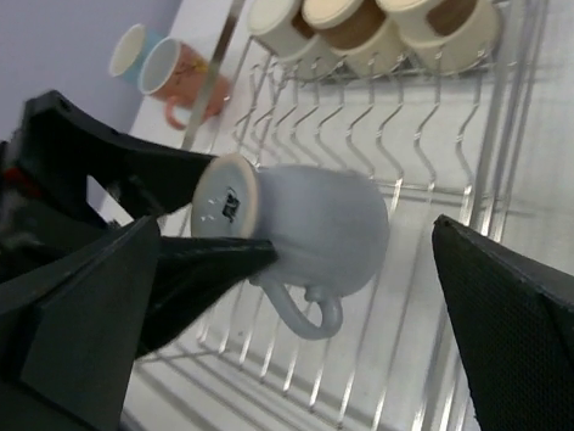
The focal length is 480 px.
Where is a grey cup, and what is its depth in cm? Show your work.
Location: (325, 218)
Edges: (206, 172), (368, 280)
Size in the image = √((368 - 206)² + (280 - 172)²) = 195 px
True size ≈ 11.8 cm
Distance = focal length · true size / size in the image = 480 · 11.8 / 195 = 29.0 cm
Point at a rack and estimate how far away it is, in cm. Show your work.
Location: (432, 136)
Edges: (191, 123), (510, 189)
Size in the image = √((510 - 191)² + (189 - 123)²) = 326 px
True size ≈ 30.7 cm
Distance = focal length · true size / size in the image = 480 · 30.7 / 326 = 45.2 cm
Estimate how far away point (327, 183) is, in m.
0.282
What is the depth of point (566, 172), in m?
0.339
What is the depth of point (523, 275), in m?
0.092
